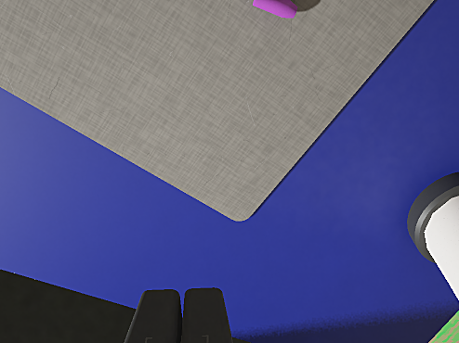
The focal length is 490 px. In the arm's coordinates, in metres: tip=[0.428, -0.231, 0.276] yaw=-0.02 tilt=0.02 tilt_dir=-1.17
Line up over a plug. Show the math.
Plug: pixel (278, 7)
Going straight down, the gripper lands at: (201, 26)
Gap right in the image: about 0.054 m
Gap up in the image: about 0.012 m
Image right, in the arm's axes = (cos(yaw), sin(yaw)) = (cos(-0.02), sin(-0.02)) = (1.000, -0.020)
Image up, in the arm's axes = (-sin(yaw), cos(yaw)) = (0.020, 1.000)
Move = gap right * image right + gap up * image up = 0.054 * (1.000, -0.020) + 0.012 * (0.020, 1.000) = (0.054, 0.011) m
Target = tip + move = (0.428, -0.231) + (0.054, 0.011) = (0.482, -0.220) m
Distance to move = sqrt(0.054^2 + 0.011^2) = 0.055 m
Already lined up (within 0.02 m)? 0.055 >= 0.02, so no
